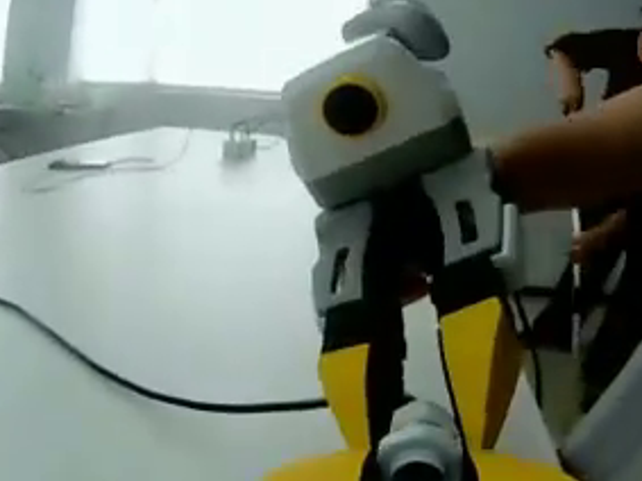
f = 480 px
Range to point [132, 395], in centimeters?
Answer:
around 33.7 cm
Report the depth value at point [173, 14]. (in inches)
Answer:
around 94.7 in
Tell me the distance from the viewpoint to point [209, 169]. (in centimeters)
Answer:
around 119.6 cm
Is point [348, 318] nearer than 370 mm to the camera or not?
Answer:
yes
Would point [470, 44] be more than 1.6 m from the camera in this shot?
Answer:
yes
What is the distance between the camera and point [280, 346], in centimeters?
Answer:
around 42.9 cm
